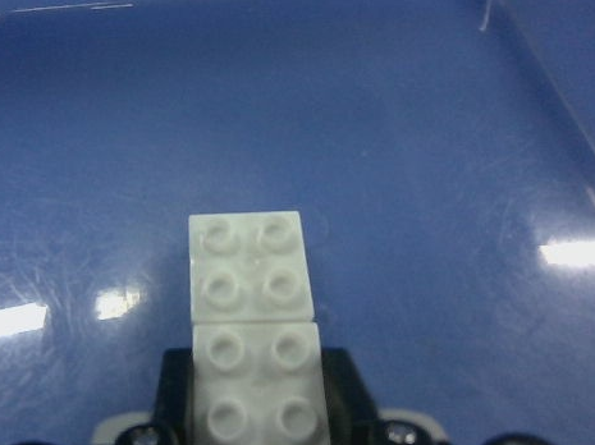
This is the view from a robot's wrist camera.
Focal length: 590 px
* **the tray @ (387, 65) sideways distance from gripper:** right 5.6 centimeters
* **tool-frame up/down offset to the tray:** up 9.3 centimeters
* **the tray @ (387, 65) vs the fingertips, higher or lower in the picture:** higher
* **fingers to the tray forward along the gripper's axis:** 7.9 centimeters
